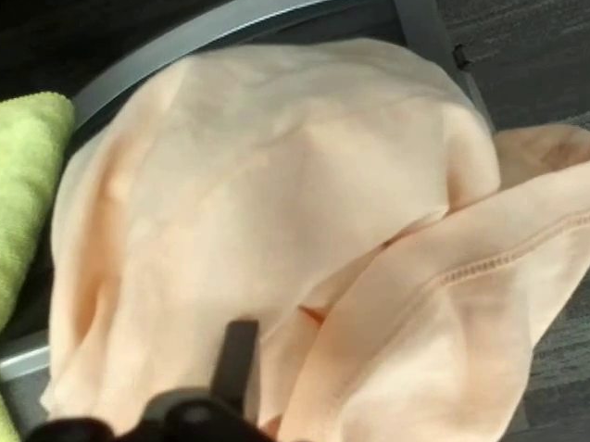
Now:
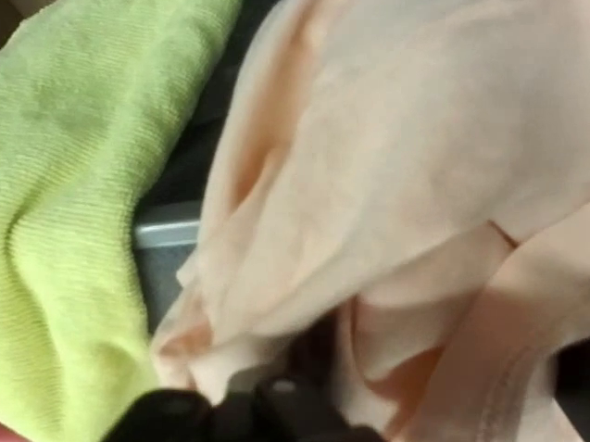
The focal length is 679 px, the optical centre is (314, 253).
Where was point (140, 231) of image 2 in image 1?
[0, 365]
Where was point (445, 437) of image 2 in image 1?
out of view
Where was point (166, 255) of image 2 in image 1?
[28, 381]
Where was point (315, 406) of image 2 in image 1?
on the gripper
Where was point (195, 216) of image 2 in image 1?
[48, 339]
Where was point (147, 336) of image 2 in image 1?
out of view
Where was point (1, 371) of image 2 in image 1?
out of view
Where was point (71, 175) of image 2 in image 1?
out of view
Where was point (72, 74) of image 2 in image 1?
out of view
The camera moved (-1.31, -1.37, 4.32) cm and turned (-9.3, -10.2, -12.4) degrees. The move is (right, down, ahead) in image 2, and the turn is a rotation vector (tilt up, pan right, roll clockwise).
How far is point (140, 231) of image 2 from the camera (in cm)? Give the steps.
In image 1: (0, 365)
Lens distortion: small
Corrected for the turn = (0, 365) rotated by (9.3, 10.2, 12.4) degrees = (134, 198)
Parallax in y = 198 - 231 = -33 px
Pixels from centre = 198 - 253 = -55 px
Depth = (focal length × move down - pixels from centre × move ahead) / parallax = (679 × (-1.37) - (-55) × 4.32) / (-33) = (-930.23 - (-237.6)) / (-33) = -692.63 / (-33) = 21.0 cm
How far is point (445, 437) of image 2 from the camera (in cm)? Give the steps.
In image 1: out of view, so can't triangulate
Depth by eye ≈ 14.0 cm
